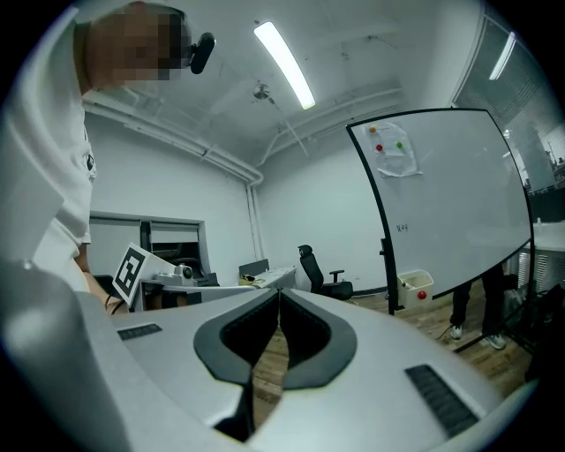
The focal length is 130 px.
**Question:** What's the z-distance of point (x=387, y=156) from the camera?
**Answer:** 0.47 m

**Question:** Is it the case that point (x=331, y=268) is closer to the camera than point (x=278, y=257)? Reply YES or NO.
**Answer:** YES

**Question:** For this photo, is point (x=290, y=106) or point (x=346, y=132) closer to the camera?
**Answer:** point (x=290, y=106)

